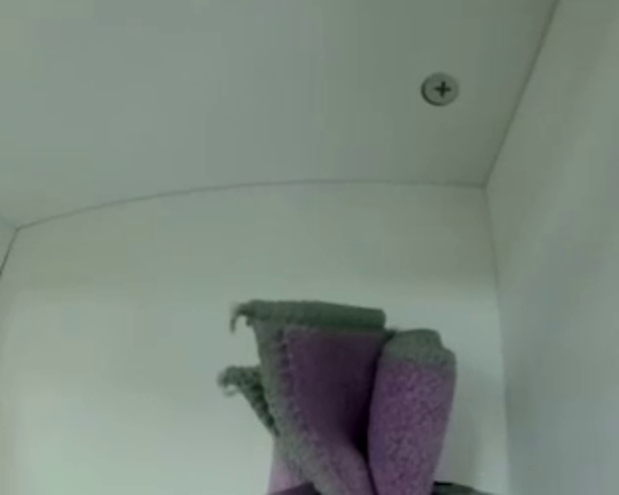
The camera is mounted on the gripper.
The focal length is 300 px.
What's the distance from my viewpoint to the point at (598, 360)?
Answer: 2.0 in.
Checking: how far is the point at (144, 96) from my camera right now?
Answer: 5.5 in.
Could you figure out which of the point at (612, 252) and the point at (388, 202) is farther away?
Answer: The point at (388, 202).
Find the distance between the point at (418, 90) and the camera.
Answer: 4.8 in.
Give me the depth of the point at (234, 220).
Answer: 6.9 in.
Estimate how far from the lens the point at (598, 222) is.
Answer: 2.3 in.
